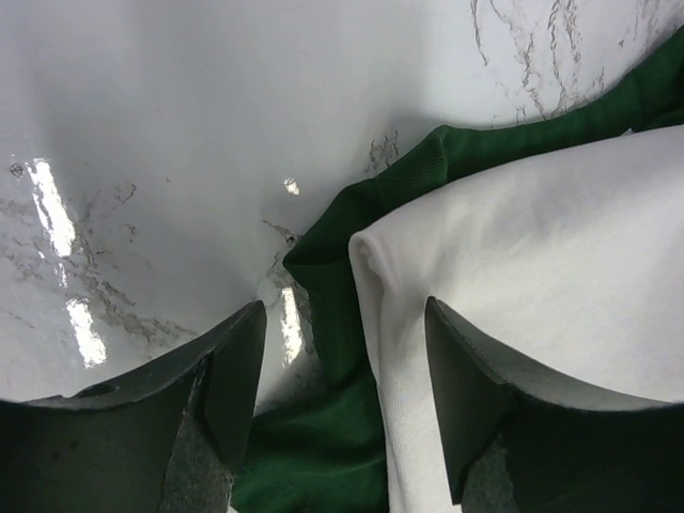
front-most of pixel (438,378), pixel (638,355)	Pixel (438,378).
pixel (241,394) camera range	11 cm.
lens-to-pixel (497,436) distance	8 cm.
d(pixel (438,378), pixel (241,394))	6 cm.
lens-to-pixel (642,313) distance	21 cm.
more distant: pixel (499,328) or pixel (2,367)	Pixel (499,328).
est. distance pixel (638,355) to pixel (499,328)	11 cm.
